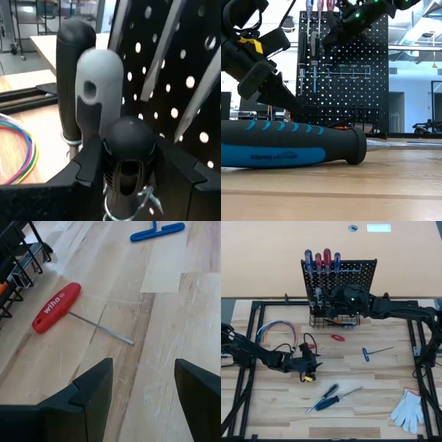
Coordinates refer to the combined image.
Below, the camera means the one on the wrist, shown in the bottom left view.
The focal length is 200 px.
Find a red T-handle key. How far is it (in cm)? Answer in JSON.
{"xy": [59, 307], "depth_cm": 23.4}
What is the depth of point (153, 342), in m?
0.191
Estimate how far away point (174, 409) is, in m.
0.153
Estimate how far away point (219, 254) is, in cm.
23.5
